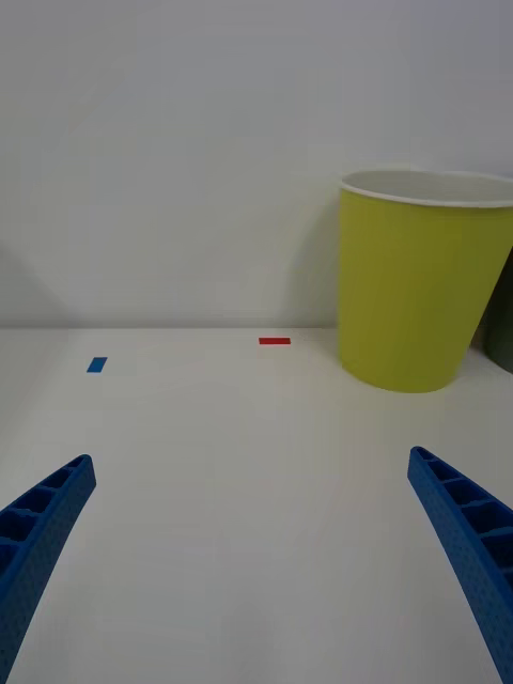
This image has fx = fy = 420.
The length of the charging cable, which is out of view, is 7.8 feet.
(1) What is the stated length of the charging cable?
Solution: 7.8 feet
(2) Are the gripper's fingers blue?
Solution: Yes, they are blue.
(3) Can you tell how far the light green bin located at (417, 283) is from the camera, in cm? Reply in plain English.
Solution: It's about 42.8 cm away.
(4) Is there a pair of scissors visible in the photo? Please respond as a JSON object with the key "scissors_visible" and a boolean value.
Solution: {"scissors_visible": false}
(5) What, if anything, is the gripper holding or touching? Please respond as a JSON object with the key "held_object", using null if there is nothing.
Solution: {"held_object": null}
